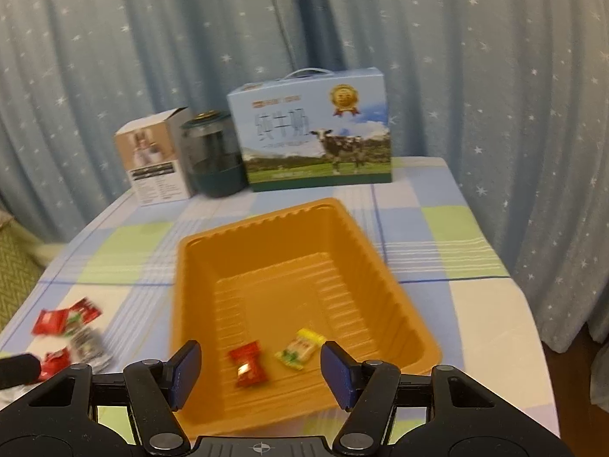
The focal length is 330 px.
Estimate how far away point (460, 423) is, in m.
0.056
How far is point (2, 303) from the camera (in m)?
0.916
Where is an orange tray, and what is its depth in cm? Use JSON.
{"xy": [265, 277], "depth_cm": 42.0}
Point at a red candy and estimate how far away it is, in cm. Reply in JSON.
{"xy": [251, 372], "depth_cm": 30.0}
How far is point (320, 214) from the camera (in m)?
0.411
